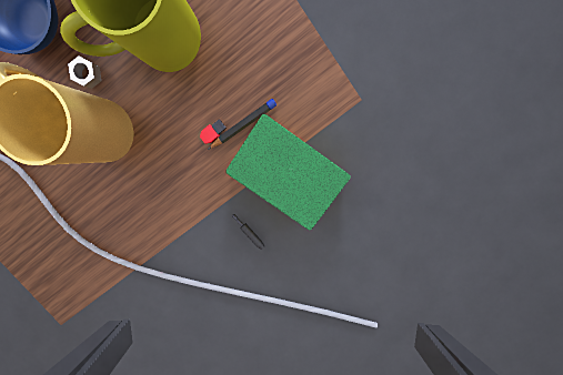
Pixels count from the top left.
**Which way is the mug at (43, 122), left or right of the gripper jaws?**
left

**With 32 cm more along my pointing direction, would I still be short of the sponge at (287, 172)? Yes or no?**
no

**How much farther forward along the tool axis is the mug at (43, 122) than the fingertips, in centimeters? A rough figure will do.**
20

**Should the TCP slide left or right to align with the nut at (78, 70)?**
left

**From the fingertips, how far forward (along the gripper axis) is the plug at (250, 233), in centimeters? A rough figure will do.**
22

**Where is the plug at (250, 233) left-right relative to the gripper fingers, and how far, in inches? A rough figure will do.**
left by 1

